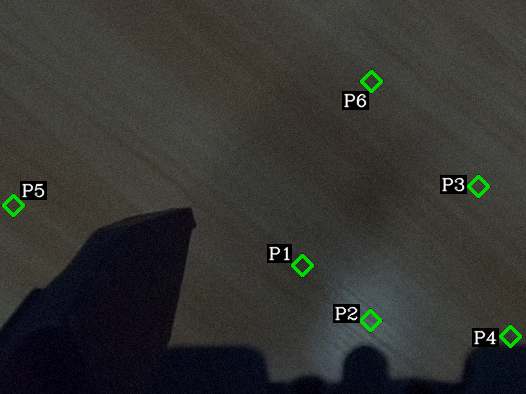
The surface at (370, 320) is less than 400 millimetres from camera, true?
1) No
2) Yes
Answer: 2)
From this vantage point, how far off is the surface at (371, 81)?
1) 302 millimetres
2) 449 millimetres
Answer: 1)
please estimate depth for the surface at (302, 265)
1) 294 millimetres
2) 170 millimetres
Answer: 1)
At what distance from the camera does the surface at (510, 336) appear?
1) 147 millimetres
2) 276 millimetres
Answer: 2)
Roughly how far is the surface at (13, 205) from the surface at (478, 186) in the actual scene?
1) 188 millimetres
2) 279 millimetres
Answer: 2)
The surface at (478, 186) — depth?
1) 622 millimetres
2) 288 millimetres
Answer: 2)
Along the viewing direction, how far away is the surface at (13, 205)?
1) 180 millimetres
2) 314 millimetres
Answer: 2)
